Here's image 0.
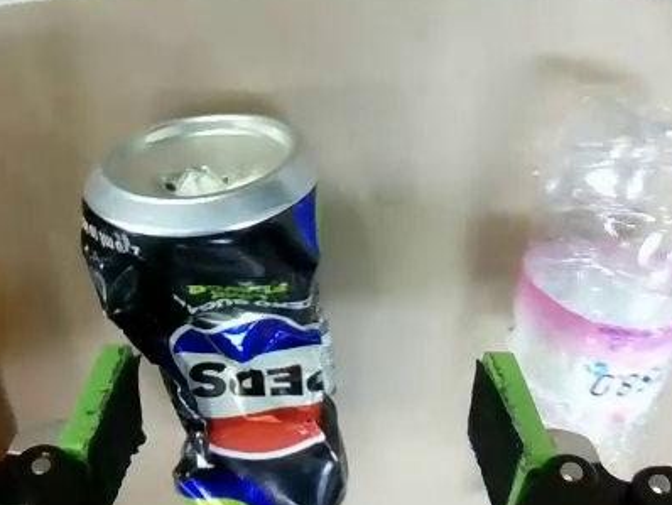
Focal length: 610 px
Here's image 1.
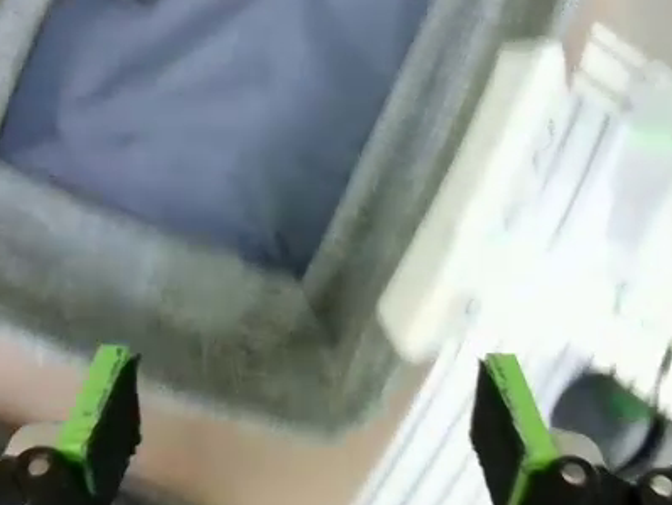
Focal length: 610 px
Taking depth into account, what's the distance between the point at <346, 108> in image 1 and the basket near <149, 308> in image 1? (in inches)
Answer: 5.0 in
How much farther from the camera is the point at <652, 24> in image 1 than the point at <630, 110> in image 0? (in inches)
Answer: 36.8 in
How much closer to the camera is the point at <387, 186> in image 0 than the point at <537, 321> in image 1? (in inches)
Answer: 12.2 in
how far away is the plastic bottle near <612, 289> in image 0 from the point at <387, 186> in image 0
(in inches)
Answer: 2.6 in
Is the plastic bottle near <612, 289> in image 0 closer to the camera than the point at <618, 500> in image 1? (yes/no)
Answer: no
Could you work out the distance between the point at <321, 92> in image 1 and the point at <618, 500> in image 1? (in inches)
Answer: 8.6 in
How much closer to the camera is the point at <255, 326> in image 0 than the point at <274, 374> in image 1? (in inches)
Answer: 5.1 in
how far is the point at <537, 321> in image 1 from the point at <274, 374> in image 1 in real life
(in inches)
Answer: 11.3 in
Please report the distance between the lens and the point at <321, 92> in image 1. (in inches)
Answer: 10.8 in
